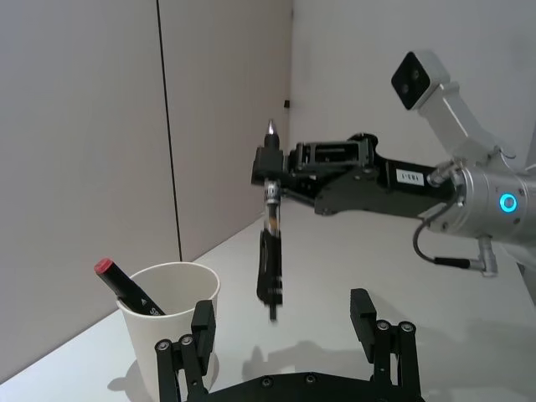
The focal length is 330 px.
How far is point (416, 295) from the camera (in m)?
0.508
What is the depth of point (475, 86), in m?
0.641
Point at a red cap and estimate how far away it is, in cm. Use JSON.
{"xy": [101, 267], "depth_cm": 25.5}
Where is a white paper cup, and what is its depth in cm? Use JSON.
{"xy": [176, 285], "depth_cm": 32.4}
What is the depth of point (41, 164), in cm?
32.5
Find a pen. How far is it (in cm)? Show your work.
Pixel: (123, 286)
Opposite edges: (120, 299), (135, 284)
Apparent size = √((135 - 120)² + (299 - 284)²) = 21 px
Actual size ≈ 1.6 cm
Distance from the camera = focal length · actual size / apparent size = 330 · 1.6 / 21 = 25.1 cm
